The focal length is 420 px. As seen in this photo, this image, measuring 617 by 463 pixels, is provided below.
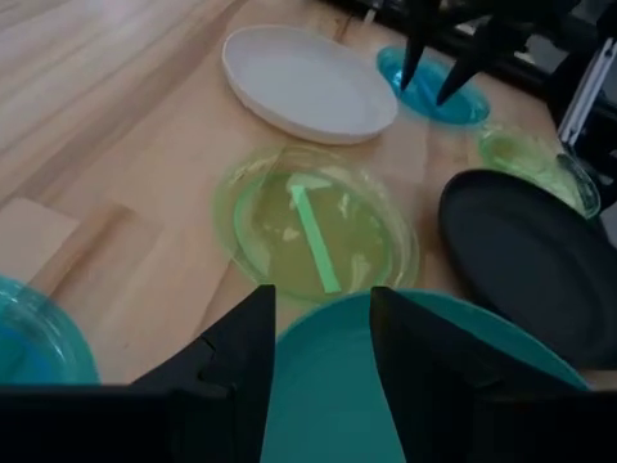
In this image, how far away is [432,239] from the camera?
1.167 feet

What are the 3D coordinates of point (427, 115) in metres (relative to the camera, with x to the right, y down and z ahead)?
(0.142, -0.140, 0.506)

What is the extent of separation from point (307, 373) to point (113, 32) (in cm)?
36.2

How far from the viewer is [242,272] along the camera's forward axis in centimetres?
26.7

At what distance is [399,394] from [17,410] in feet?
0.232

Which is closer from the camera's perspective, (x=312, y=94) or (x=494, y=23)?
(x=494, y=23)

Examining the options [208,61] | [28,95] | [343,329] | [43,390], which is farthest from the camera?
[208,61]

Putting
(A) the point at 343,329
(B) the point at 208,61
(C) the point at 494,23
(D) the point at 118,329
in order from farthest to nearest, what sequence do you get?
(B) the point at 208,61, (C) the point at 494,23, (A) the point at 343,329, (D) the point at 118,329

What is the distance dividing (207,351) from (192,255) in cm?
20.3

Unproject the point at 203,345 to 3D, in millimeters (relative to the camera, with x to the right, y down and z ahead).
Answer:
(-18, 19, 70)

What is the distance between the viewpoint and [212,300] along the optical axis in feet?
0.811

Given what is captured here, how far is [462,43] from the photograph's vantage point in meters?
0.663

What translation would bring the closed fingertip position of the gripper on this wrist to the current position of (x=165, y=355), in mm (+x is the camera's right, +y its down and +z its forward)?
(-82, 46, 107)

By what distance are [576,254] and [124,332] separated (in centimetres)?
39.8

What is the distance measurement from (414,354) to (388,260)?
245mm

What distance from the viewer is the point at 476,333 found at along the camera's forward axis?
0.264 m

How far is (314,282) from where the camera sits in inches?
11.10

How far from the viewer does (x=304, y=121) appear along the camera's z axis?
39.9cm

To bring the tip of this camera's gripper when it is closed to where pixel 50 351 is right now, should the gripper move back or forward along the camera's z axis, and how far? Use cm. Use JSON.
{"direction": "forward", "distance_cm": 8.7}

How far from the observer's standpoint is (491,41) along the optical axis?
1.107ft

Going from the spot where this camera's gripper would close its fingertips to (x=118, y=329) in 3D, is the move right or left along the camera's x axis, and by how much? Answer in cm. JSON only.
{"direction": "left", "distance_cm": 10.7}

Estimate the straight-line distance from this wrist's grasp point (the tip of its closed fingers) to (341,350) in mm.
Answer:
140

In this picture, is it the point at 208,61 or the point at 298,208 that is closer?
the point at 298,208

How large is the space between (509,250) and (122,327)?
0.323 metres

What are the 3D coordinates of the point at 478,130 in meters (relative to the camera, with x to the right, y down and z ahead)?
(0.213, -0.127, 0.531)

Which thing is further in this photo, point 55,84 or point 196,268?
point 55,84

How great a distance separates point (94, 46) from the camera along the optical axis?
0.364 meters
